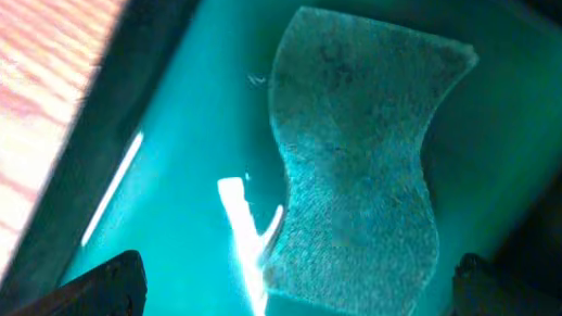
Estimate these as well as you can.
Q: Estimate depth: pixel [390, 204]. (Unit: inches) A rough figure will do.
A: 6 in from the camera.
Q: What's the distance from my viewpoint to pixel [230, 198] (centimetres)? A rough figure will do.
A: I'd estimate 17 cm.
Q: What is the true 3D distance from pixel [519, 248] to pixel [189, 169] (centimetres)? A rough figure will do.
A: Roughly 16 cm.
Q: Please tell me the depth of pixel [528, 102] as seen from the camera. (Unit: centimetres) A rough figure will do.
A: The camera is 14 cm from pixel [528, 102].
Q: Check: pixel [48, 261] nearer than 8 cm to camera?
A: no
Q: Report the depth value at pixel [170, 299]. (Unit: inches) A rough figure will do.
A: About 7 in.
